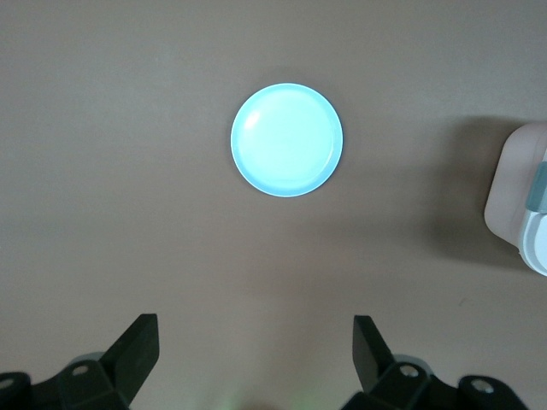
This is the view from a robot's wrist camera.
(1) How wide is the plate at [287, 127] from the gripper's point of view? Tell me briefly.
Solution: The real-world width of the plate at [287, 127] is close to 184 mm.
